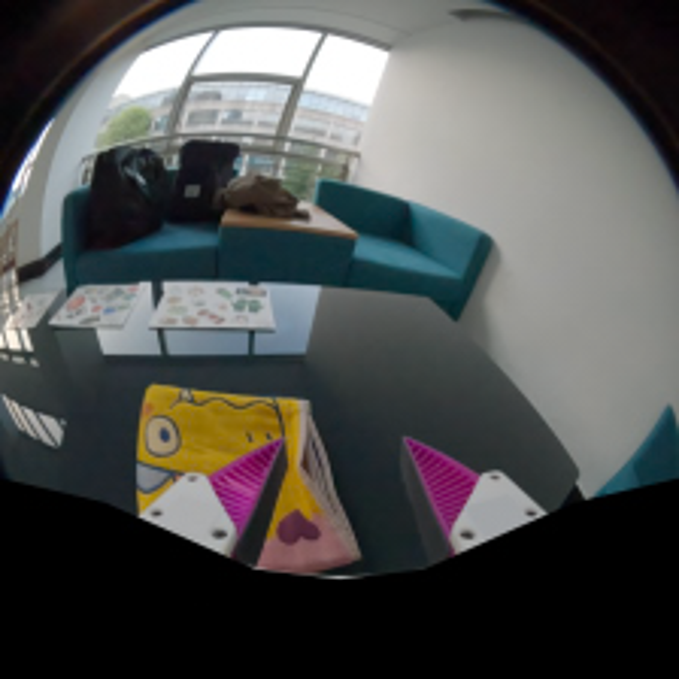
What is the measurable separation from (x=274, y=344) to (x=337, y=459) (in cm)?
19.6

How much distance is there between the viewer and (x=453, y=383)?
1.328ft

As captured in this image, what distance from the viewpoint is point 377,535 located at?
7.37 inches

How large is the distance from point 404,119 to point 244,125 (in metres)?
1.630

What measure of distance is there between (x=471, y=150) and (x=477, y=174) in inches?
6.80

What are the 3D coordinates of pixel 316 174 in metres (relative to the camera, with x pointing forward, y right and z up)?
(2.415, -0.246, 1.740)

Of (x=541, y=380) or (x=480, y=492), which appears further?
(x=541, y=380)

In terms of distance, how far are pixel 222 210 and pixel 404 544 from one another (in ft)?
3.635

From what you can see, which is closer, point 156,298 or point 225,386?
point 225,386

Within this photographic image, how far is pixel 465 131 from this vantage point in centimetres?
99.9

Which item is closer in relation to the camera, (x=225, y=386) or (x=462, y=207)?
(x=225, y=386)

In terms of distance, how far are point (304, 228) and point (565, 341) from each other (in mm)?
1007

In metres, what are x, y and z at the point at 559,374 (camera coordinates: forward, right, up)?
(0.717, 0.813, -0.132)

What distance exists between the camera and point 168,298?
0.402 m

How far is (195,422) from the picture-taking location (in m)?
0.208

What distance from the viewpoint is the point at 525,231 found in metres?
0.826

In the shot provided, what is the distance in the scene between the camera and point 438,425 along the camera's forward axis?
0.320m

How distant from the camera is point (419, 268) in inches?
41.36

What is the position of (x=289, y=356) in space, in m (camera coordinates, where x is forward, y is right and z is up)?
(0.366, -0.070, -0.024)

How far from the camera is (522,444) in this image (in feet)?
1.032

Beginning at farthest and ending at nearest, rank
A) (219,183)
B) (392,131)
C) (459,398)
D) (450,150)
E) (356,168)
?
(356,168) > (392,131) > (450,150) > (219,183) > (459,398)

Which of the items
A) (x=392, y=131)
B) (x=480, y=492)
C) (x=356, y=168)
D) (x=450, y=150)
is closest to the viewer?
(x=480, y=492)

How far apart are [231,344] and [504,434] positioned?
0.428 metres
